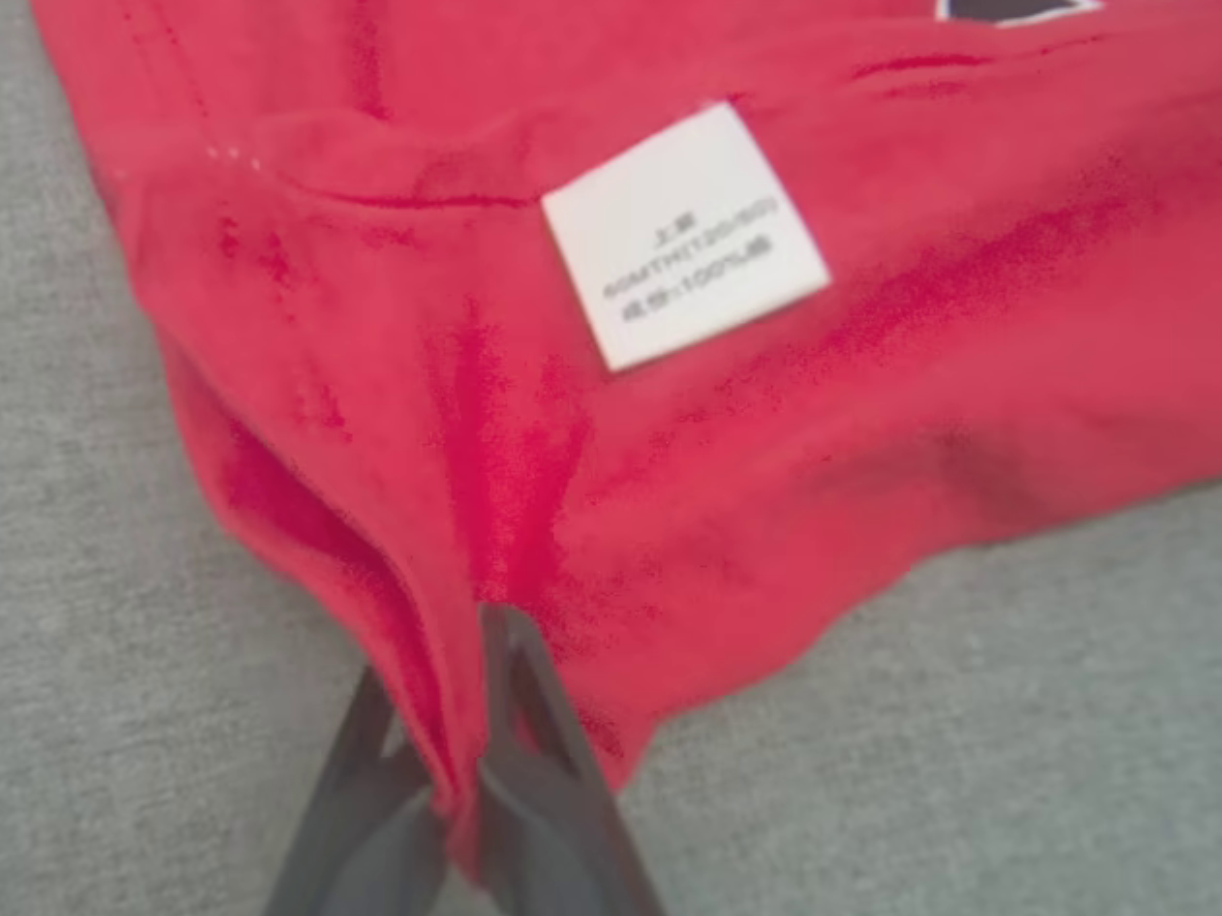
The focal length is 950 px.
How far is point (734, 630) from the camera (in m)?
0.11
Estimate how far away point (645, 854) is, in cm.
10.8
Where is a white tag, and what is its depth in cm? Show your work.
Location: (688, 233)
Edge pixels: (576, 286), (782, 189)
Apparent span = sqrt((782 - 576)**2 + (286 - 189)**2) = 228 px
Real span ~ 3.0 cm
Depth = focal length * real span / apparent span = 950 * 3.0 / 228 = 12.5 cm
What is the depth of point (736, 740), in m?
0.11
